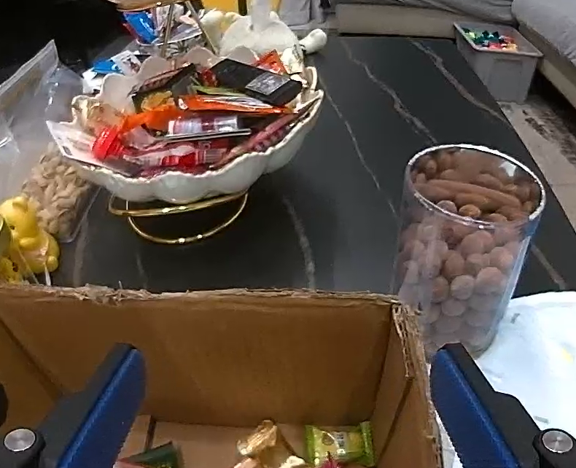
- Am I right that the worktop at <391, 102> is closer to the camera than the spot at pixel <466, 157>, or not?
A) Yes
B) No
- B
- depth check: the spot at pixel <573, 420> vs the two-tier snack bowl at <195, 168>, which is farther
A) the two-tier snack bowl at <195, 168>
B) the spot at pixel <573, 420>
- A
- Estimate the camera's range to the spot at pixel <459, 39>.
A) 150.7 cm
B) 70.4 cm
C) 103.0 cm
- A
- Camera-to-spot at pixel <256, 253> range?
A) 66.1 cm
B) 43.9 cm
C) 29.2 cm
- B
